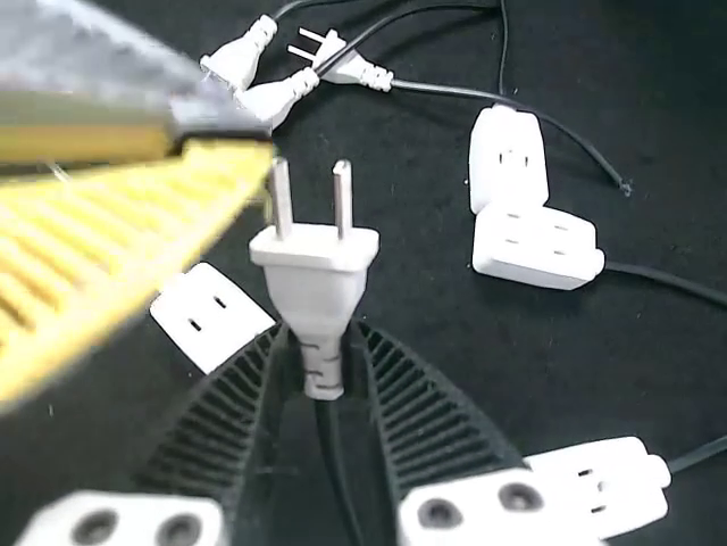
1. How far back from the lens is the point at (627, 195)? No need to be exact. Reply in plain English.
From the lens, the point at (627, 195) is about 26 cm away.
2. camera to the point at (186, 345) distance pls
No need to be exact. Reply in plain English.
The estimated depth of the point at (186, 345) from the camera is 18 cm.
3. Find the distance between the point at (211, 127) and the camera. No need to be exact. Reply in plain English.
As far as I can tell, the point at (211, 127) is 8 cm from the camera.
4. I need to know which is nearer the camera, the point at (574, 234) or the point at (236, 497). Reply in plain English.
Checking the point at (574, 234) against the point at (236, 497), the one with less depth is the point at (236, 497).
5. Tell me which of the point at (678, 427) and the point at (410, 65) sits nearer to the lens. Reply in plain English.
Of the point at (678, 427) and the point at (410, 65), the one in front from the camera's view is the point at (678, 427).
